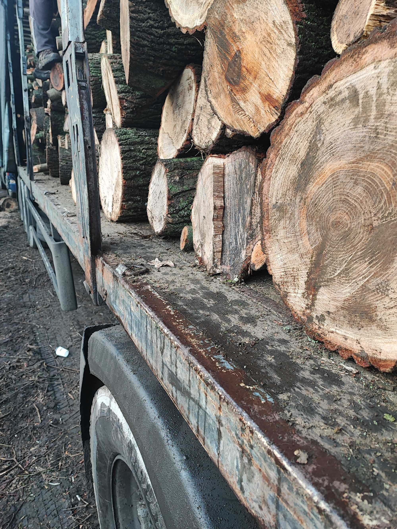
**Question:** Find the depth of the cut log located at [241, 211].
**Answer:** About 128.0 centimetres

**Question:** Can you measure the cut log located at [241, 211] to pixel [240, 81]?
**Answer:** About 33.3 centimetres

**Question:** Distance from camera: which is greater, pixel [240, 81] or pixel [356, 444]?
**Answer:** Pixel [240, 81]

**Question:** Measure pixel [341, 70] to pixel [179, 12], straight line.
**Answer:** About 69.1 centimetres

**Question:** In terms of distance to the camera, which is greater: pixel [341, 70] or pixel [179, 12]?
**Answer:** Pixel [179, 12]

